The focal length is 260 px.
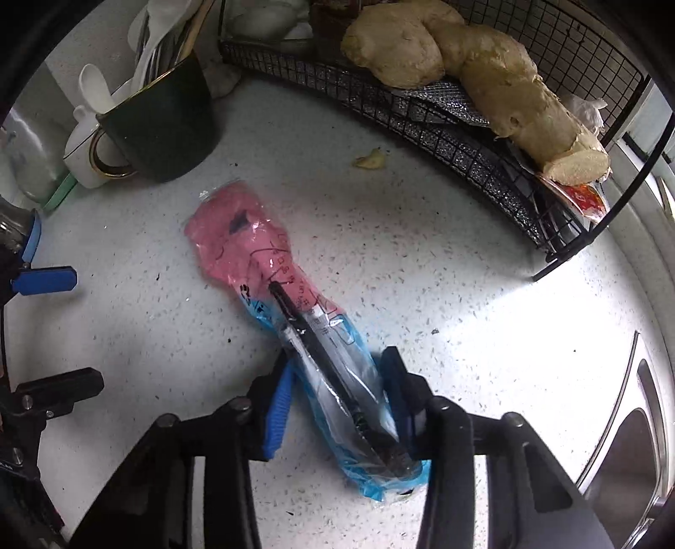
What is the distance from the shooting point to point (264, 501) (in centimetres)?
11.4

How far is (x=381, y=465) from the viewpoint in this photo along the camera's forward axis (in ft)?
0.296

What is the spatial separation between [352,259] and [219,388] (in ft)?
0.365

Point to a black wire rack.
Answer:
[443, 118]

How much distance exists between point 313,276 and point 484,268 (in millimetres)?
114

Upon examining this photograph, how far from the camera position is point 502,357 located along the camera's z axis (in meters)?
0.134

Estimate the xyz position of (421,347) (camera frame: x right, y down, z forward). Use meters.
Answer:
(0.046, 0.034, 0.138)

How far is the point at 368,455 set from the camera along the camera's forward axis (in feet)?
0.300

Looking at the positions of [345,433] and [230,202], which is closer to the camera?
[345,433]

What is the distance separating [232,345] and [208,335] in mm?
18

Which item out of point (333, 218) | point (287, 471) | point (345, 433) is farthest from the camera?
point (333, 218)

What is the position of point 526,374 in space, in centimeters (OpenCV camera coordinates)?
(12.1, 5.6, 12.7)

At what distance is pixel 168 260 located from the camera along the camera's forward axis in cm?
15.8

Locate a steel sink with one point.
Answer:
(625, 444)

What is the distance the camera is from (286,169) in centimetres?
17.9

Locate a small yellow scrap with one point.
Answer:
[370,161]

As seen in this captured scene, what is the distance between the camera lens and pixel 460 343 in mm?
139

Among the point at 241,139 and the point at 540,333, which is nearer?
the point at 540,333

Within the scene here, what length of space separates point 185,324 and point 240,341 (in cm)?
4.2

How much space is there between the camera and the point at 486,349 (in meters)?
0.136
